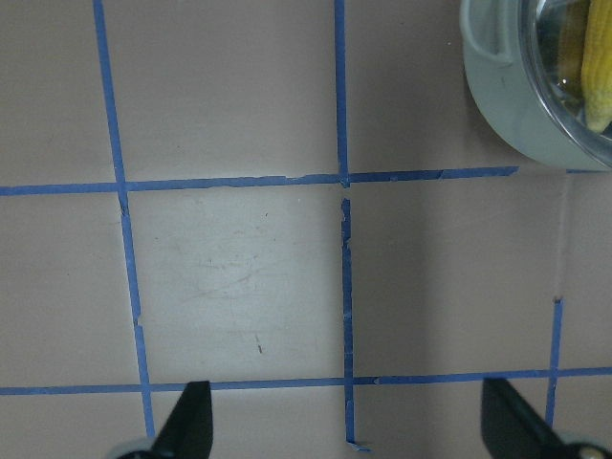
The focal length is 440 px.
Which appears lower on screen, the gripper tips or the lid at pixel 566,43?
The gripper tips
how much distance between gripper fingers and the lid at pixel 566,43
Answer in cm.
39.3 centimetres
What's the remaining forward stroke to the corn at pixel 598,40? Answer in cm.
23.5 centimetres
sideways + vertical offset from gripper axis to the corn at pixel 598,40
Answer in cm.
Right by 22.9 centimetres; up by 19.3 centimetres
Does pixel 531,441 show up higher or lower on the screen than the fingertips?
Lower
